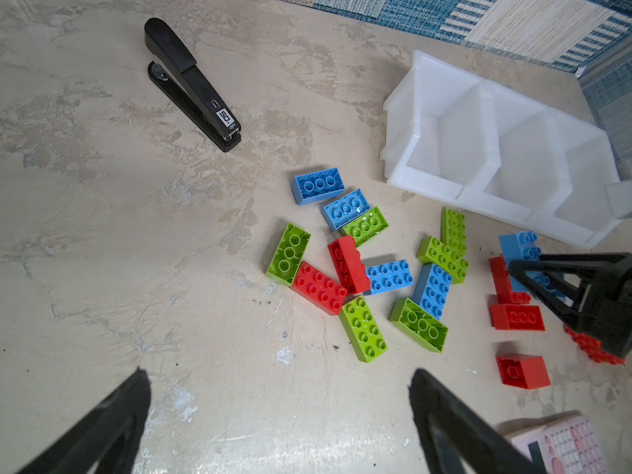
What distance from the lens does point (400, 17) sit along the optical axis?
21.23 inches

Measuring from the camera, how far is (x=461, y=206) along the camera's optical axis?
41.4cm

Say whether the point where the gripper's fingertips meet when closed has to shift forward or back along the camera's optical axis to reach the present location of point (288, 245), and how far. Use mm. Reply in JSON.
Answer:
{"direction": "forward", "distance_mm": 222}

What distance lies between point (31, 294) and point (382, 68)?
575mm

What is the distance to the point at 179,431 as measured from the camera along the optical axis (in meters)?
0.244

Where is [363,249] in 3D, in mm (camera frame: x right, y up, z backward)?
(61, -15, -372)

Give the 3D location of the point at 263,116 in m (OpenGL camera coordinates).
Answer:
(-0.078, 0.162, -0.369)

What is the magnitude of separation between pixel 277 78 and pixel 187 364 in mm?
383

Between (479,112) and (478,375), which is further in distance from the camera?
(479,112)

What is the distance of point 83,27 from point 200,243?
322 millimetres

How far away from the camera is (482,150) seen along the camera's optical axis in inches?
15.35

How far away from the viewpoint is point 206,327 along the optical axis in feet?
0.901

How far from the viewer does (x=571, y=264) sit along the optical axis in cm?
29.6

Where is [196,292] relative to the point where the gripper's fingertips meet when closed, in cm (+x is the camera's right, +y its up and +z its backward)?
(-11.8, -0.9, -18.5)

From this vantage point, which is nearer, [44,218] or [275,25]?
[44,218]

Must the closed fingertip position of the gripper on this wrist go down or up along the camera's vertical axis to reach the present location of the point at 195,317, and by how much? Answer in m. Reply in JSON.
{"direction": "down", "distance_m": 0.033}

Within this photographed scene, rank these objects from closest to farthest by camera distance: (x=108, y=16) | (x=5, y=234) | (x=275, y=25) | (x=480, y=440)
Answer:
(x=480, y=440) < (x=5, y=234) < (x=108, y=16) < (x=275, y=25)

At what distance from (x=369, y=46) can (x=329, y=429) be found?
0.556m

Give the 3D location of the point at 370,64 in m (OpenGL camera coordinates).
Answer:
(0.091, 0.282, -0.474)

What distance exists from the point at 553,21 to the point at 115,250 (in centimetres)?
88.5

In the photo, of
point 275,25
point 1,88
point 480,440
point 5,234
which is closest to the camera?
point 480,440

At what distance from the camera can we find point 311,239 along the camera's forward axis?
34.7 cm

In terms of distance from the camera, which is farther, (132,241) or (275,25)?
(275,25)

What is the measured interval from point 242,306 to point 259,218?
0.102 m

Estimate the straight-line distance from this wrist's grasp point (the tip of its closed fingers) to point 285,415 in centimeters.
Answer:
22.9

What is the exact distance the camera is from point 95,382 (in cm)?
22.7

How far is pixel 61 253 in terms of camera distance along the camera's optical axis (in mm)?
240
